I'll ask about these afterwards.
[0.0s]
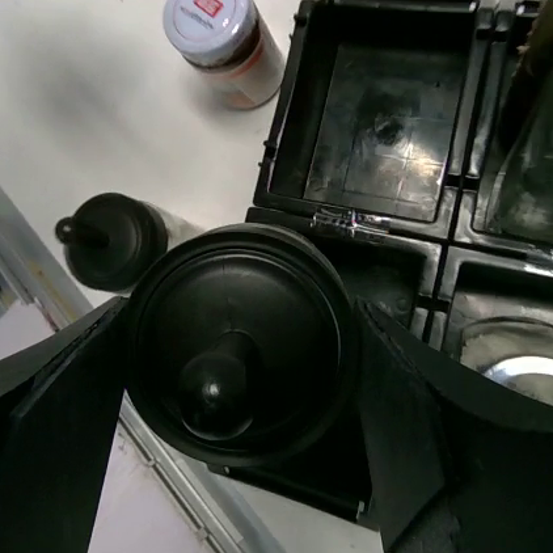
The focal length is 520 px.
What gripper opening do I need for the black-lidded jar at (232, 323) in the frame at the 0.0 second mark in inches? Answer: 2.3 inches
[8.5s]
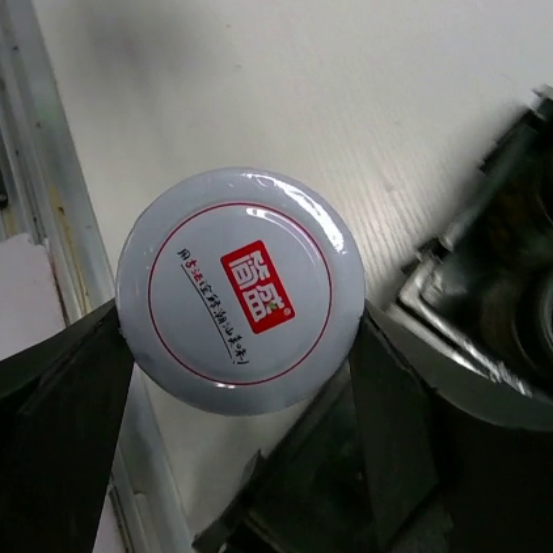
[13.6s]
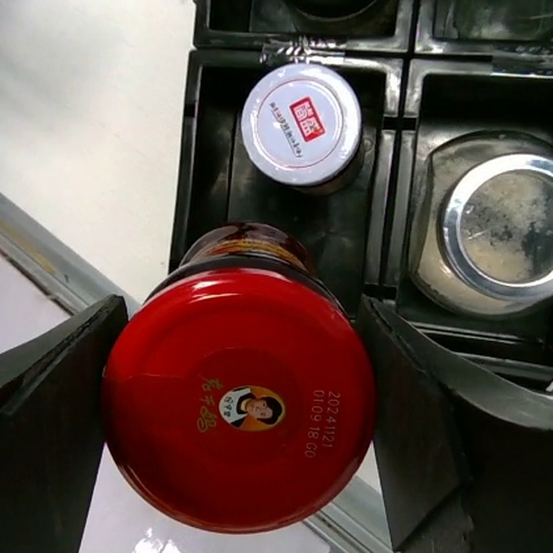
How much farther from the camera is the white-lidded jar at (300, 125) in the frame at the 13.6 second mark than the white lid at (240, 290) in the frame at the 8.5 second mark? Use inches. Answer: 5.3 inches
